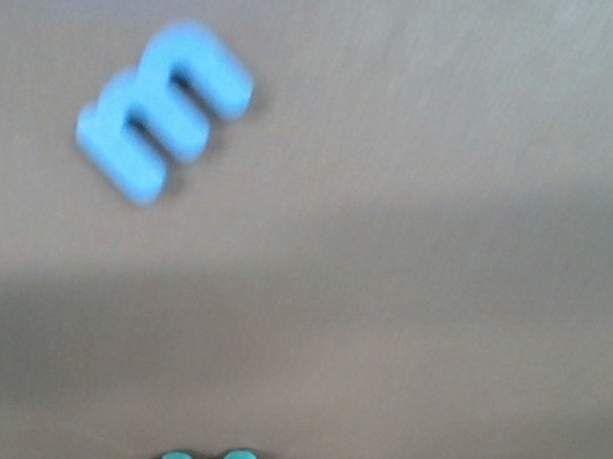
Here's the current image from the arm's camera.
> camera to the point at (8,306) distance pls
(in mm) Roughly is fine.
144 mm
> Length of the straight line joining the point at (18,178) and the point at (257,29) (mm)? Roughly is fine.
66 mm
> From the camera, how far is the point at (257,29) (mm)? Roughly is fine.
143 mm
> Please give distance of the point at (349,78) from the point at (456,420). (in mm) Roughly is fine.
88 mm
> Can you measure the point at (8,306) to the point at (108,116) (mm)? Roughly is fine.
54 mm
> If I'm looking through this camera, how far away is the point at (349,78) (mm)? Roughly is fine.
146 mm
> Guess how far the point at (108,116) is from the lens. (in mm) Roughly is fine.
134 mm
